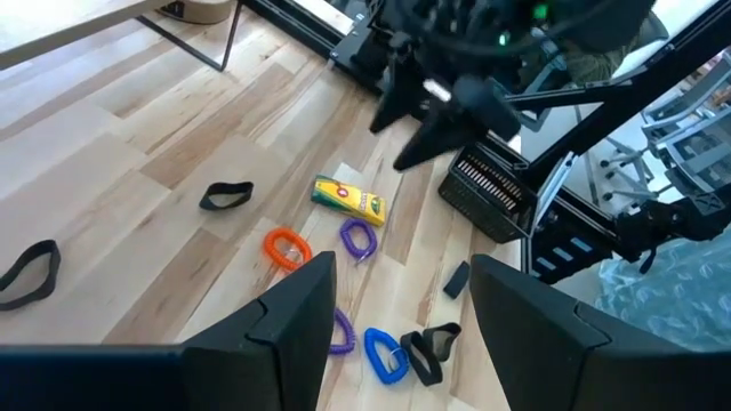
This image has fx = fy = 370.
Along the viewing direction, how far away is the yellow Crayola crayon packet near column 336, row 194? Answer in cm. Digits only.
45.6

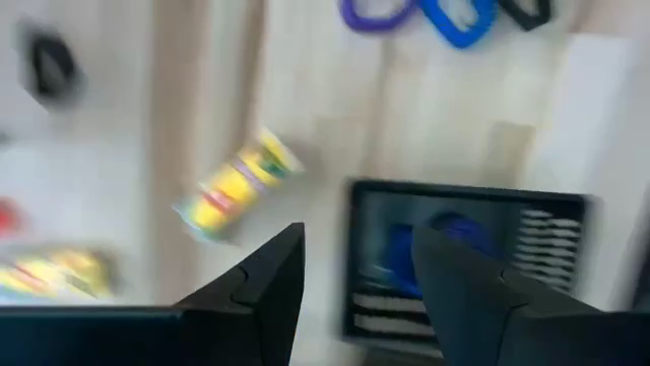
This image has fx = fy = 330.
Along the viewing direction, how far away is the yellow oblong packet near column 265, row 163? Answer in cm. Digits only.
23.8

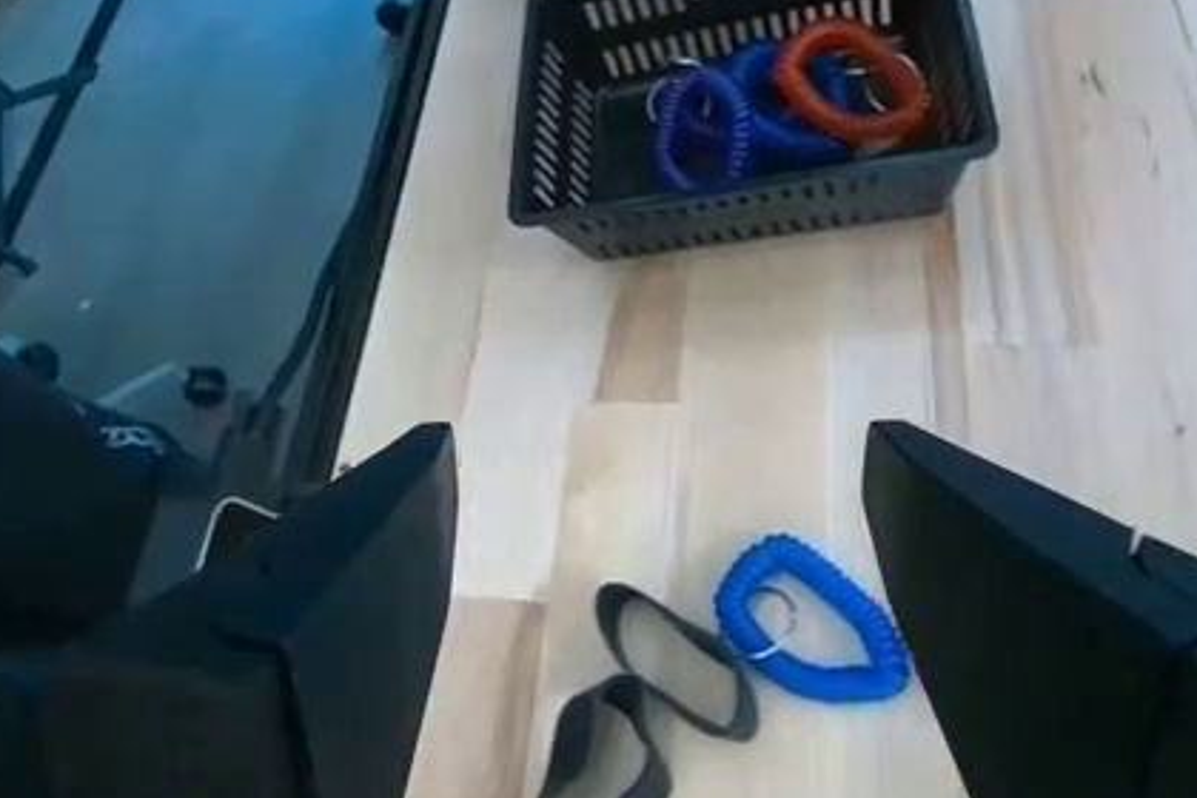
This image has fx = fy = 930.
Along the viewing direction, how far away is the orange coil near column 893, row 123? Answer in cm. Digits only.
33.1

